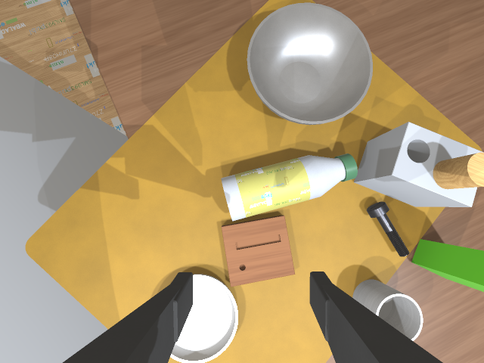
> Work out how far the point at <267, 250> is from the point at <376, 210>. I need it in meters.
0.134
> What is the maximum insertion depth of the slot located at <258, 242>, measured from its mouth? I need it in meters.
0.003
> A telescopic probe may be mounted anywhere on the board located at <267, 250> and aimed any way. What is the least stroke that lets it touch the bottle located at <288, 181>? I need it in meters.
0.007
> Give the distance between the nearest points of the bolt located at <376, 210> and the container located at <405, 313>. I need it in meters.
0.037
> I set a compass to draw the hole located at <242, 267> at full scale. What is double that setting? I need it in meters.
0.007
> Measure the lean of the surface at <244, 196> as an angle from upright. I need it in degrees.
85
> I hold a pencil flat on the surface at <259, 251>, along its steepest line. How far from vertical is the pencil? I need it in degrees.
90
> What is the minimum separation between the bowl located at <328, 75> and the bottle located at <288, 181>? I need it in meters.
0.033
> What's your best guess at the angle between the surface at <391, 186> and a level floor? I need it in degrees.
90
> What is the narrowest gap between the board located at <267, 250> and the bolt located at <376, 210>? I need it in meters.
0.100
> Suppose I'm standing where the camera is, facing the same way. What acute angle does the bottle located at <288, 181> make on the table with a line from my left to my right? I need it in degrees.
15
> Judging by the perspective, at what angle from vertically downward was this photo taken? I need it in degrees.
6
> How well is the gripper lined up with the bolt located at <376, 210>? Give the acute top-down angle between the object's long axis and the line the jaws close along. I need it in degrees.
60
